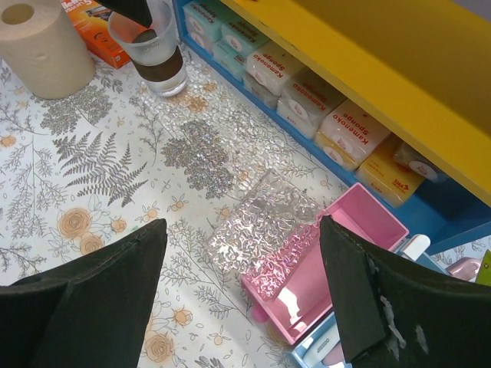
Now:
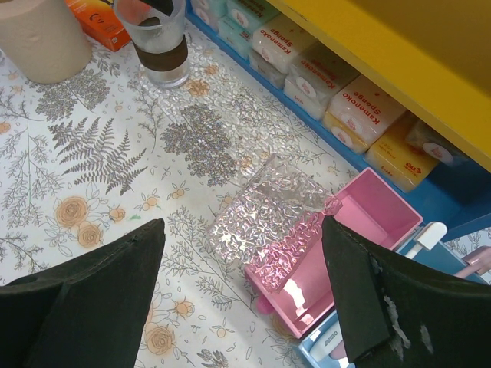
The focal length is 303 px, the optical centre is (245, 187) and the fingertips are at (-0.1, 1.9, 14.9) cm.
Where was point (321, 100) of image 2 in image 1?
[313, 121]
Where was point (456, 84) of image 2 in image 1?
[436, 110]
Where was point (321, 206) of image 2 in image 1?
[313, 220]
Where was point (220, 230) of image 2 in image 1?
[218, 242]
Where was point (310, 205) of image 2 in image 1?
[302, 218]
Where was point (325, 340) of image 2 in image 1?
[318, 347]
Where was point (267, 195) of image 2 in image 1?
[262, 208]
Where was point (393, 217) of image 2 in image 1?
[382, 229]
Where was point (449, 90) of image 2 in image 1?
[430, 115]
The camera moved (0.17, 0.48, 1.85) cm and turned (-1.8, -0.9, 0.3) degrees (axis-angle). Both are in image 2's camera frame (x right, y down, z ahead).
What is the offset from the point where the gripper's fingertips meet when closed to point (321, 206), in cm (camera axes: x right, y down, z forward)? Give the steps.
In image 1: (313, 220)
Lens distortion: small
Corrected for the turn = (313, 220) rotated by (1.8, 0.9, -0.3) degrees = (318, 210)
Shift in y = 210 - 206 = 4 px, too small to triangulate
Depth by eye ~ 27.1 cm
Right of the camera = (x - centre x) * depth / focal length = (321 - 245) * 27.1 / 303 = 6.8 cm
Down from the camera = (y - centre y) * depth / focal length = (206 - 187) * 27.1 / 303 = 1.7 cm
Offset = (right, down, depth) - fingertips = (6.8, 1.7, 27.1) - (-0.1, 1.9, 14.9) = (6.9, -0.2, 12.2) cm
Between the fingers? no
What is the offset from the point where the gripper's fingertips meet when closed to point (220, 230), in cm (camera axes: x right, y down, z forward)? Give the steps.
In image 1: (218, 242)
Lens distortion: small
Corrected for the turn = (218, 242) rotated by (1.8, 0.9, -0.3) degrees = (223, 232)
Shift in x = 223 - 220 = 3 px, too small to triangulate
Depth by eye ~ 25.9 cm
Right of the camera = (x - centre x) * depth / focal length = (220 - 245) * 25.9 / 303 = -2.1 cm
Down from the camera = (y - centre y) * depth / focal length = (230 - 187) * 25.9 / 303 = 3.7 cm
Offset = (right, down, depth) - fingertips = (-2.1, 3.7, 25.9) - (-0.1, 1.9, 14.9) = (-2.0, 1.8, 11.0) cm
Between the fingers? no
